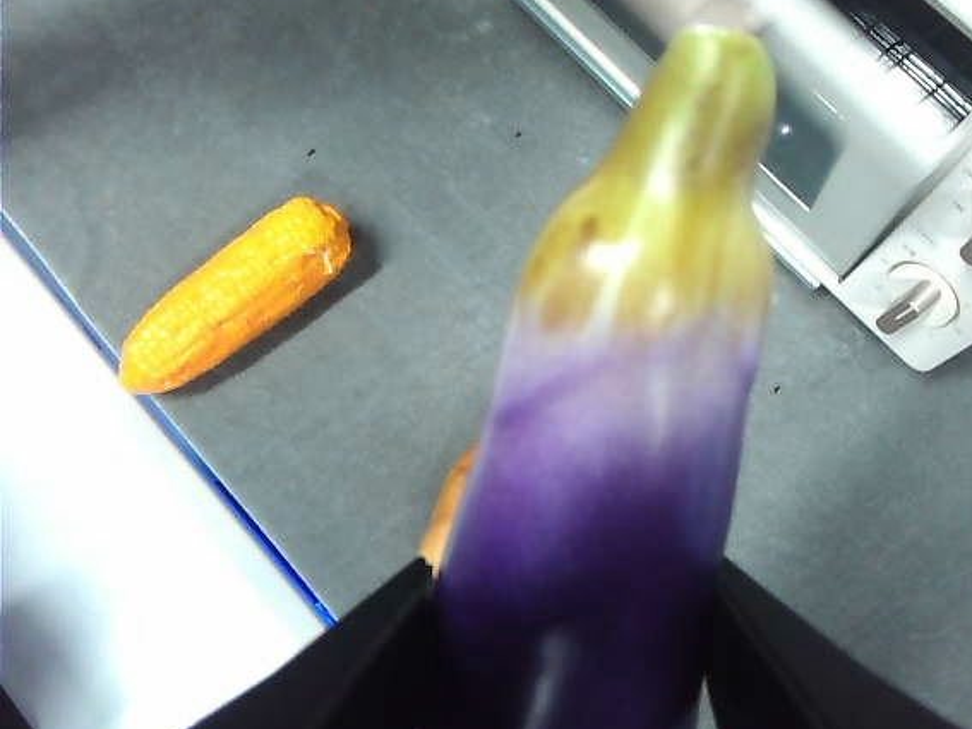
The object referred to as the corn cob located at (261, 277) is roughly 0.138 m long.
The width of the corn cob located at (261, 277) is 0.042 m.
